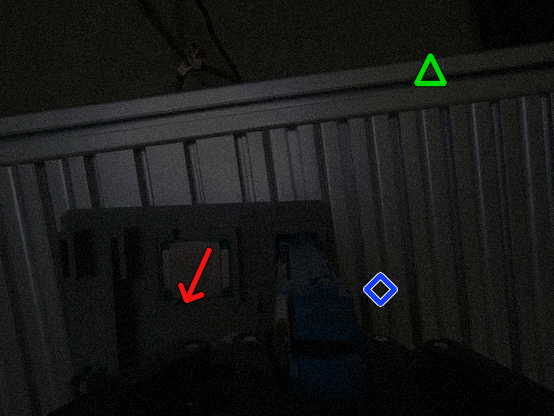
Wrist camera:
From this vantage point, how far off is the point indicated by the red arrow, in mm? Approximately 261 mm.
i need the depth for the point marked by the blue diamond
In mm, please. Approximately 273 mm.
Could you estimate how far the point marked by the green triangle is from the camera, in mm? Approximately 268 mm.
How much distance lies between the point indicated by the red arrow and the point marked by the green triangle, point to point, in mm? Approximately 261 mm.
